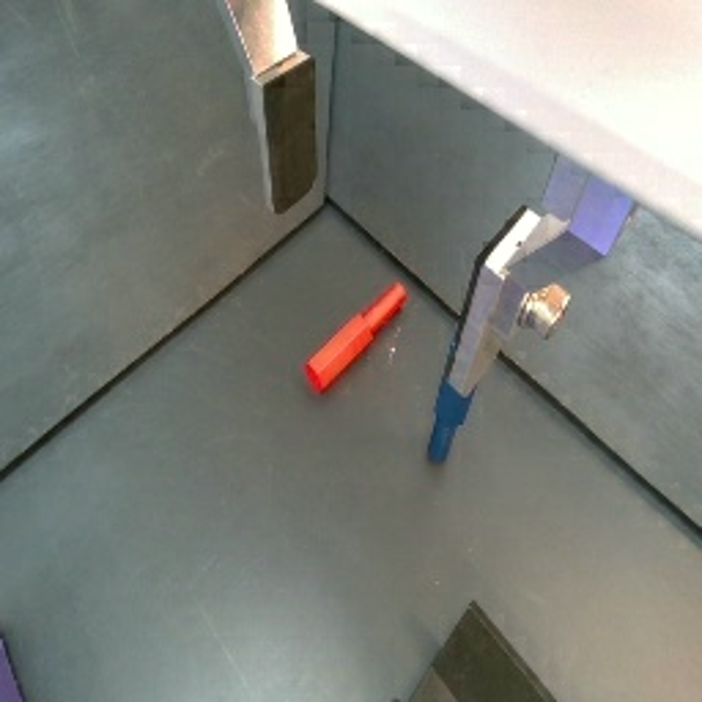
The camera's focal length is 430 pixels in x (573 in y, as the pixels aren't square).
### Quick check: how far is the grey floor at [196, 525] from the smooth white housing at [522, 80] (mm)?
The real-world distance between the grey floor at [196, 525] and the smooth white housing at [522, 80] is approximately 286 mm.

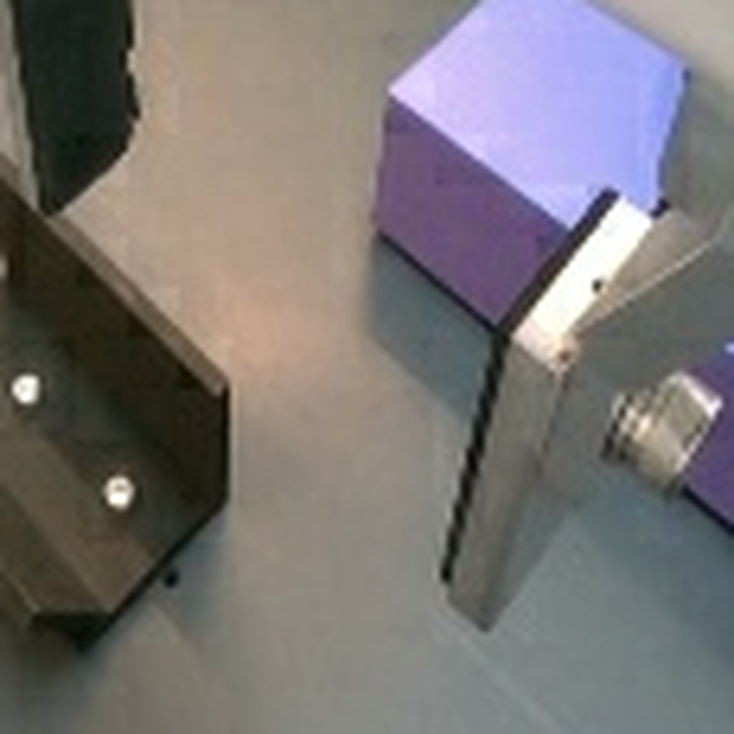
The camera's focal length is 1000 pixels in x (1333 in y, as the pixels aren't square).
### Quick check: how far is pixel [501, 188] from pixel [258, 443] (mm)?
The real-world distance between pixel [501, 188] and pixel [258, 443] is approximately 111 mm.

